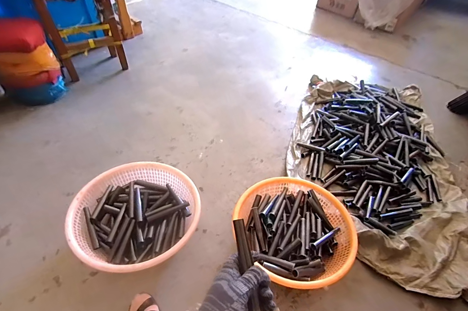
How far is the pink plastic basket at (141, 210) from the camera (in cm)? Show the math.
Opposite edges: (65, 216), (200, 216)
Physical size ~ 46.8 cm
Size in the image = 200 - 65 = 135 px
Focal length ~ 250 px
Depth = focal length * physical size / size in the image = 250 * 46.8 / 135 = 86.7 cm
